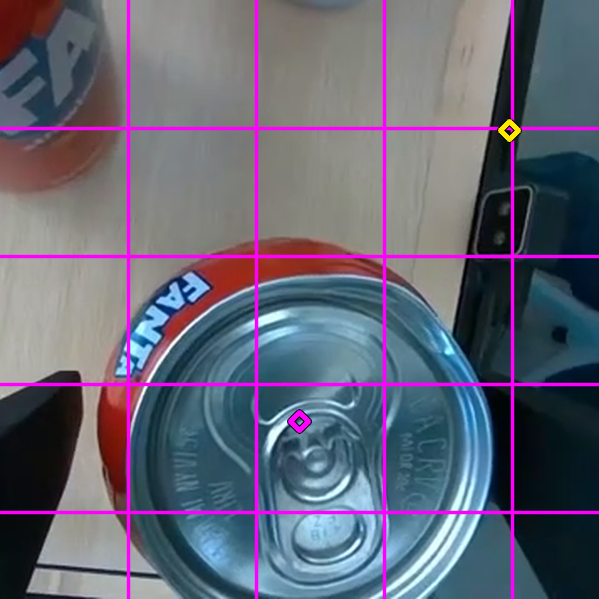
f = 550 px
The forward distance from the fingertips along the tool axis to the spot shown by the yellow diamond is 289 mm.
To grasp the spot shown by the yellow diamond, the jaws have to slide right.
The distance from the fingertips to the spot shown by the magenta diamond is 26 mm.
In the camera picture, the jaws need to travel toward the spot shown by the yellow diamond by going up.
